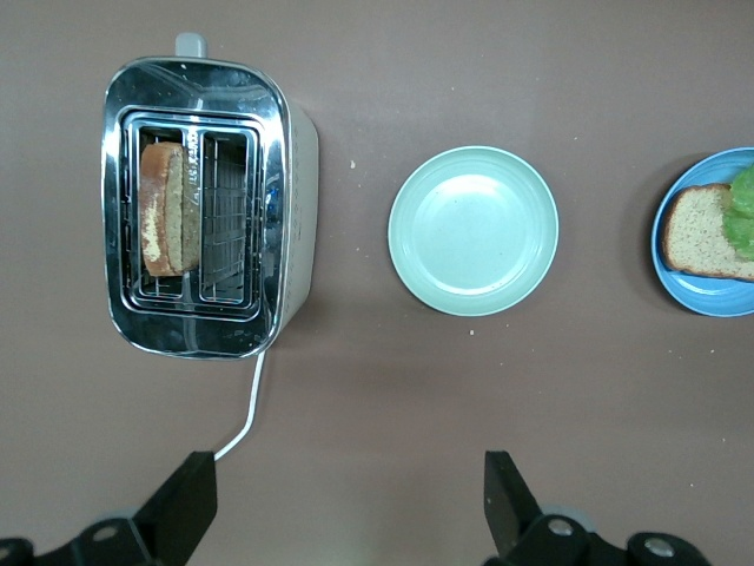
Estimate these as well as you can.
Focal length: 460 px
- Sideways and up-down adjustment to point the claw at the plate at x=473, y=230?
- Right 120mm / up 97mm.
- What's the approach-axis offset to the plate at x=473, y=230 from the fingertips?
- 395mm.
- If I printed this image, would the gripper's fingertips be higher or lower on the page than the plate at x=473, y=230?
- Lower.
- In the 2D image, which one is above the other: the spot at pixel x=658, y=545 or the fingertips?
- The fingertips.
